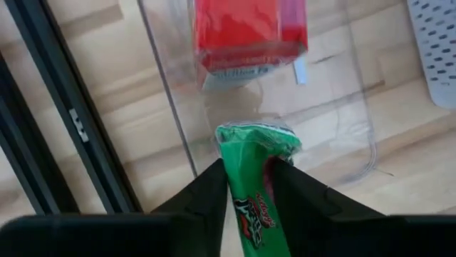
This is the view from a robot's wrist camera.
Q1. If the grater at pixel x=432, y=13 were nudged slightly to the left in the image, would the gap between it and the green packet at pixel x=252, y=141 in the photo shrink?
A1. yes

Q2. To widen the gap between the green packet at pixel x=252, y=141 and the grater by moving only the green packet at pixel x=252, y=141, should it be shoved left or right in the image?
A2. left

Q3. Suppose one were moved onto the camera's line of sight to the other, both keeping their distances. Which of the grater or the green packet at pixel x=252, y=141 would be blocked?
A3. the grater

